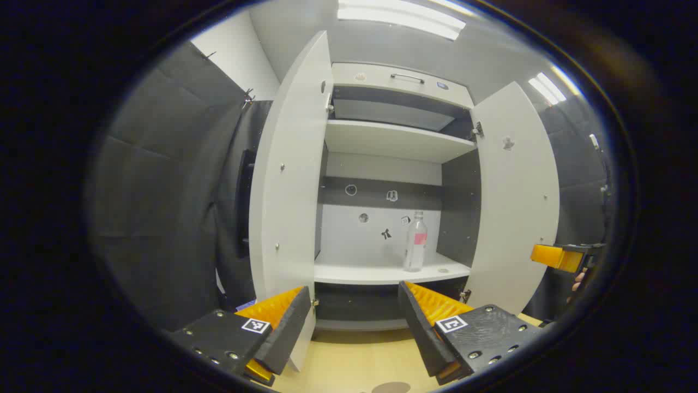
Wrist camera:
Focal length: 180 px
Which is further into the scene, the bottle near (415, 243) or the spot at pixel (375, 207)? The spot at pixel (375, 207).
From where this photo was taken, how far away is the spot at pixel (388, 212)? 685 millimeters.
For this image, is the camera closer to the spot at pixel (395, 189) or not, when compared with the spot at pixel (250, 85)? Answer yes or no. Yes.
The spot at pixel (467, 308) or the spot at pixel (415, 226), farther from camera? The spot at pixel (415, 226).
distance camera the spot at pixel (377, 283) 400 millimeters.
